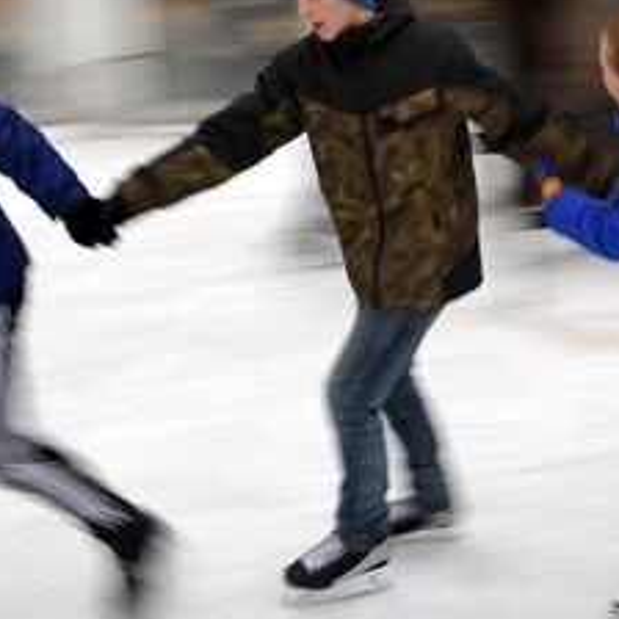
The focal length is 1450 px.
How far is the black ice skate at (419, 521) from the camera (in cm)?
341.0
